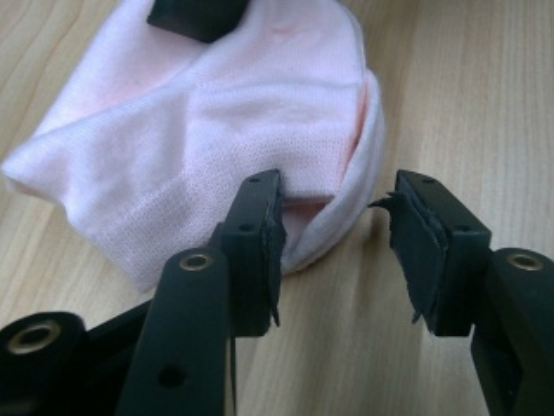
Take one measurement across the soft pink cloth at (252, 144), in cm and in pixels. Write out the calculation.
True span ≈ 8.2 cm
Edges: (23, 144), (381, 144)
Apparent span = 381 − 23 = 358 px
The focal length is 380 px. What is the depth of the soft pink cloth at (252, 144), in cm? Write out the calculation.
Depth = focal length × true span ÷ apparent span = 380 × 8.2 ÷ 358 = 8.7 cm
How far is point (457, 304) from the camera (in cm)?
7.3
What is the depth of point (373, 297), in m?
0.103
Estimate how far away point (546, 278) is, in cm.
6.3
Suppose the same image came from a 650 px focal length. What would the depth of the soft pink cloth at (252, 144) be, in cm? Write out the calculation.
Depth = focal length × true span ÷ apparent span = 650 × 8.2 ÷ 358 = 14.9 cm
